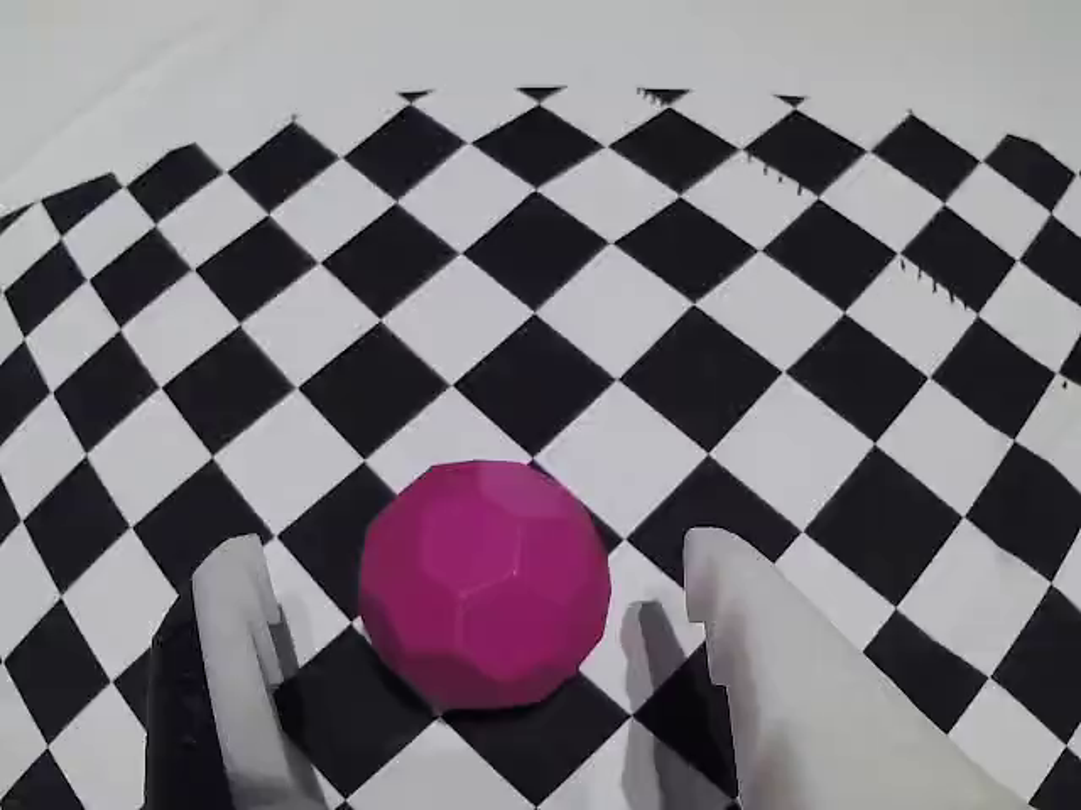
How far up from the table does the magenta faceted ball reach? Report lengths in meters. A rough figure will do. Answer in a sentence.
It stands 0.03 metres high.
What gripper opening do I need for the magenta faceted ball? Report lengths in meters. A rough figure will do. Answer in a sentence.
It measures about 0.03 metres.
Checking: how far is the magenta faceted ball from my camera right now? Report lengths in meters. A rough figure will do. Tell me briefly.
Depth: 0.11 metres.
